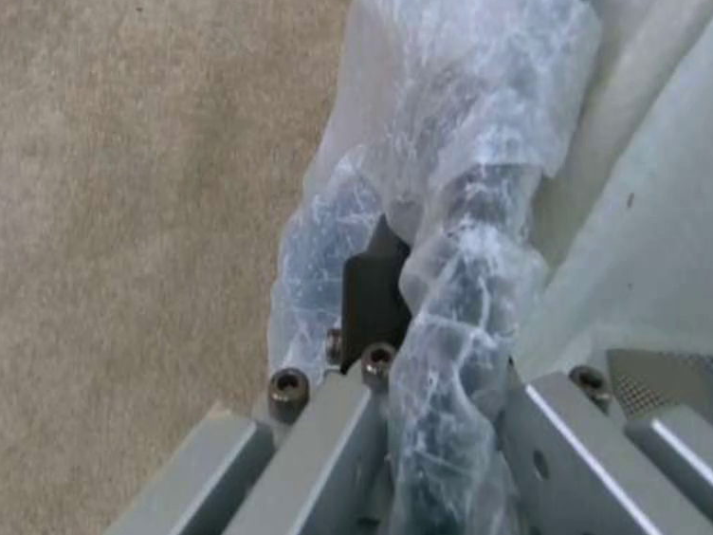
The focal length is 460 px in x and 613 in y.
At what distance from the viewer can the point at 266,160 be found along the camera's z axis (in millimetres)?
423

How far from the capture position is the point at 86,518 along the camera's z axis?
14.34 inches

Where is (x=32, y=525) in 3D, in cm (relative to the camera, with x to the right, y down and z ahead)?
(-25.3, 15.1, 36.3)

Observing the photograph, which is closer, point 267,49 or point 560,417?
point 560,417

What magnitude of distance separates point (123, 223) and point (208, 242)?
0.256 ft

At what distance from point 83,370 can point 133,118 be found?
6.96 inches

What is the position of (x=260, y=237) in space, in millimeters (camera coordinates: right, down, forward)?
(-86, -21, 413)

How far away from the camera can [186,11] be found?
448mm

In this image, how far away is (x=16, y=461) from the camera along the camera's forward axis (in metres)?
0.372

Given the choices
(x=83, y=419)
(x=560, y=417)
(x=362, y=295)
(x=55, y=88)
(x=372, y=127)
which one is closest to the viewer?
(x=560, y=417)

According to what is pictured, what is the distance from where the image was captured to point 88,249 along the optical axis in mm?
408

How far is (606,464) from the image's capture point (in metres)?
0.074

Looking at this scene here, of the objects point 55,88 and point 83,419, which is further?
point 55,88

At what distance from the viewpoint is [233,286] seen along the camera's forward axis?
15.92 inches

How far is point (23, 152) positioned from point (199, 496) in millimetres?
464

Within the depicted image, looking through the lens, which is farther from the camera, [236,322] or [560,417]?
[236,322]

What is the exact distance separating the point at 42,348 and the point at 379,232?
37.4cm

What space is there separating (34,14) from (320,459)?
524 mm

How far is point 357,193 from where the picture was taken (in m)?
0.151

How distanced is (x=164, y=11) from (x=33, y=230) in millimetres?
196

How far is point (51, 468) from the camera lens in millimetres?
372

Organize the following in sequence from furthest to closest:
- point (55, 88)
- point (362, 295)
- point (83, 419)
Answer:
point (55, 88) > point (83, 419) > point (362, 295)

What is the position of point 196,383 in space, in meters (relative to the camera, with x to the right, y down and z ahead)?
(-0.133, 0.072, 0.387)
